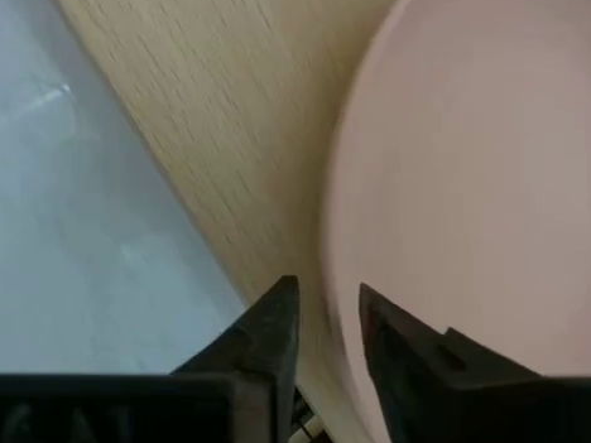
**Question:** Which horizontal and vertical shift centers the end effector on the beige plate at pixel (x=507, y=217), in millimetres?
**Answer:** right by 72 / up by 4

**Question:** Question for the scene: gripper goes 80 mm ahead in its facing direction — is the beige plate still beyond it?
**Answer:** no

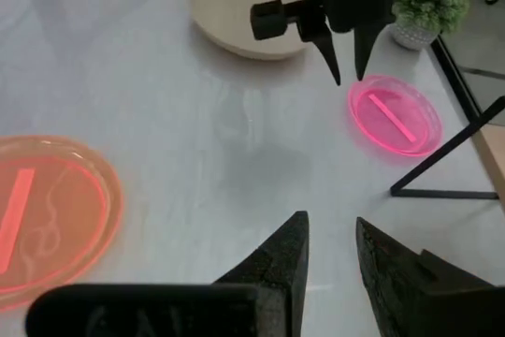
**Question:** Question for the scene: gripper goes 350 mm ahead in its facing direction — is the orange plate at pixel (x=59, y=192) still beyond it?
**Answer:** no

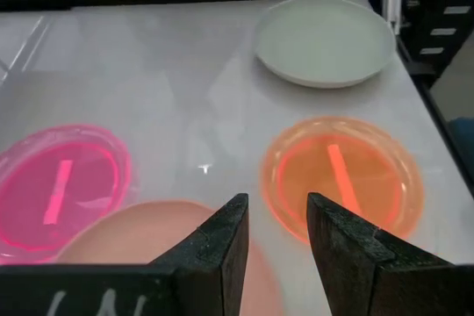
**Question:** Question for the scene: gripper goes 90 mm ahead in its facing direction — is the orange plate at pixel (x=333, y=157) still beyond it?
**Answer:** yes

